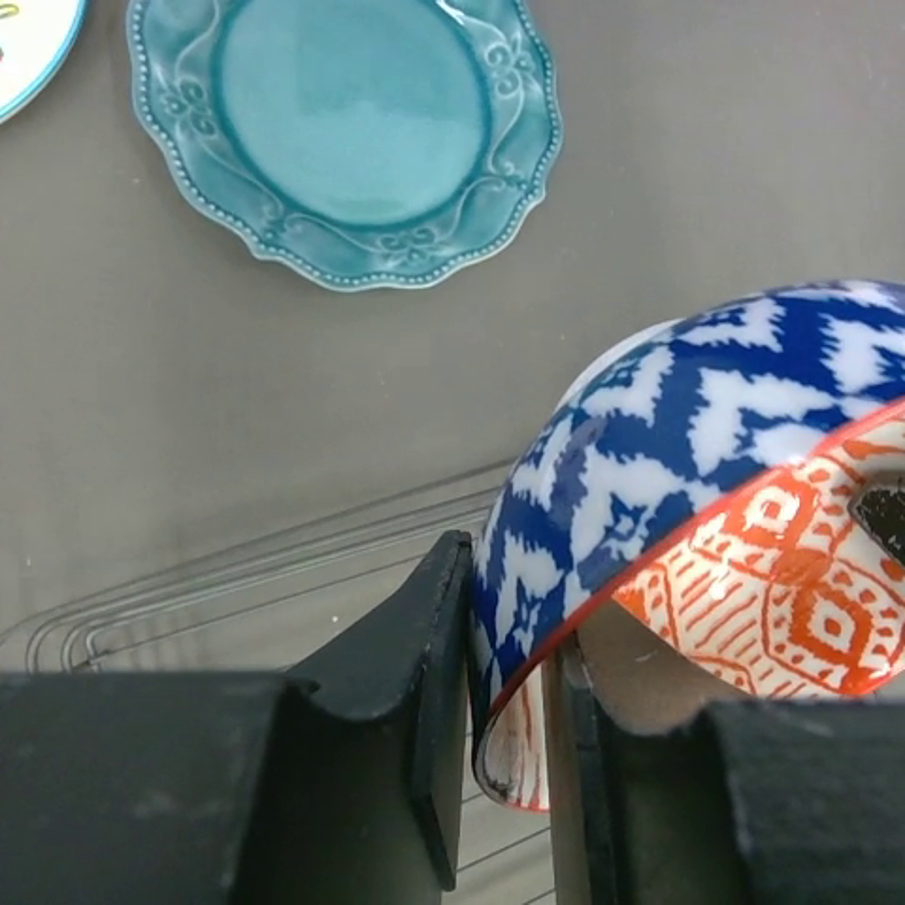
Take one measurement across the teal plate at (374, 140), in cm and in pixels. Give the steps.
Physical size ≈ 19.4 cm
Edges: (157, 145), (559, 145)
Size in pixels = 559 - 157 = 402 px
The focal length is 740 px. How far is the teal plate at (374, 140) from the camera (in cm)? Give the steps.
Distance = focal length · physical size / size in pixels = 740 · 19.4 / 402 = 35.7 cm
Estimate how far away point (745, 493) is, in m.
0.076
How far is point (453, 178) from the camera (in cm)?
38.0
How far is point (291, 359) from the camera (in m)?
0.356
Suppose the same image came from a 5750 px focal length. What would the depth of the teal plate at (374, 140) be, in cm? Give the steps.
Distance = focal length · physical size / size in pixels = 5750 · 19.4 / 402 = 277.5 cm
